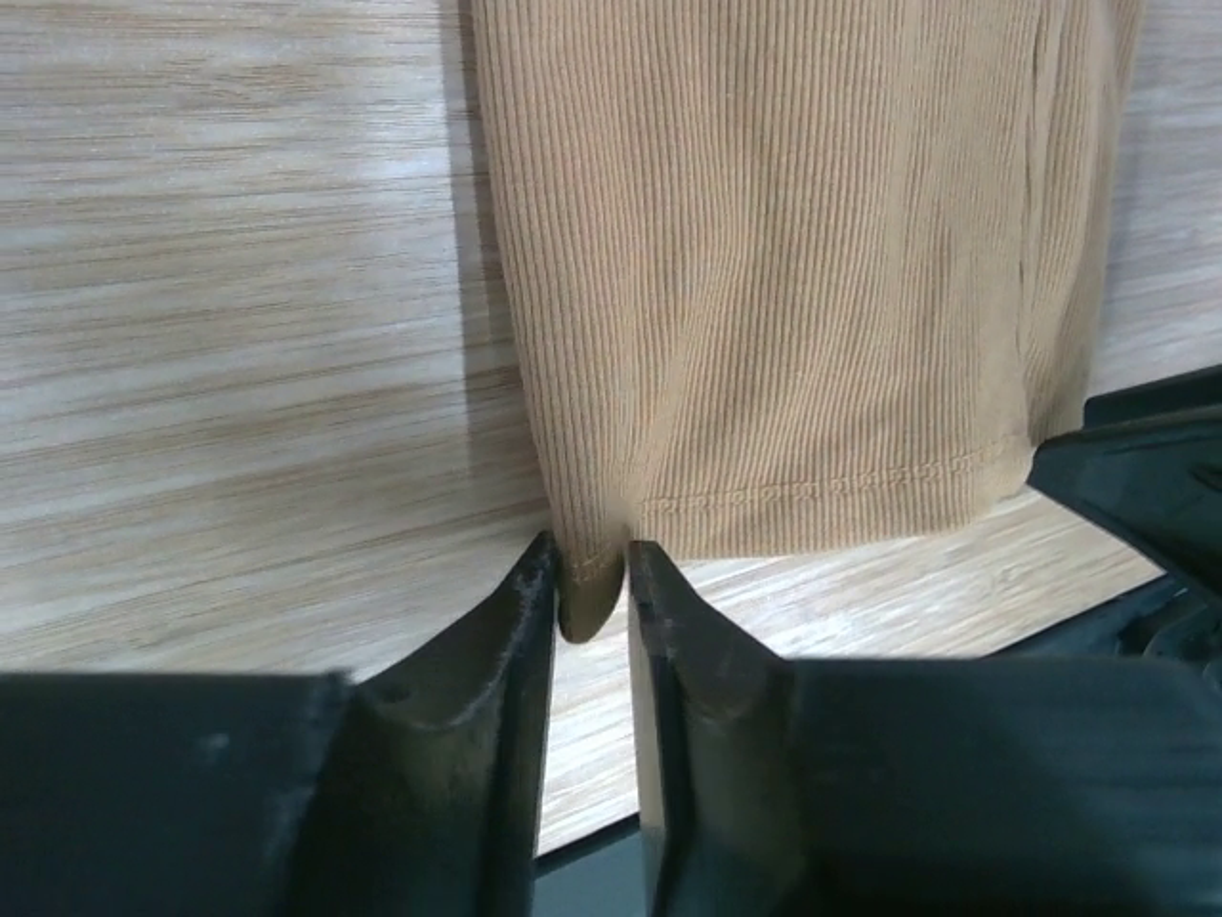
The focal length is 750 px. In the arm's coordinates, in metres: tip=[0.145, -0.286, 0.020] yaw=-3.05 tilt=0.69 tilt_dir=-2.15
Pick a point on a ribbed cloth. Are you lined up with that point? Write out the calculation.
Ribbed cloth: at (804, 228)
Going straight down, the gripper lands at: (595, 554)
Gap right in the image ≈ 0.043 m
Gap up in the image ≈ 0.061 m
Image right, in the arm's axes = (cos(yaw), sin(yaw)) = (cos(-3.05), sin(-3.05)) = (-0.996, -0.091)
Image up, in the arm's axes = (-sin(yaw), cos(yaw)) = (0.091, -0.996)
Move = gap right · image right + gap up · image up = 0.043 · (-0.996, -0.091) + 0.061 · (0.091, -0.996) = (-0.037, -0.065) m
New position = tip + move = (0.145, -0.286) + (-0.037, -0.065) = (0.108, -0.351) m
Distance to move = √((-0.037)² + (-0.065)²) = 0.075 m
Lined up (within 0.02 m)? 0.075 ≥ 0.02, so no
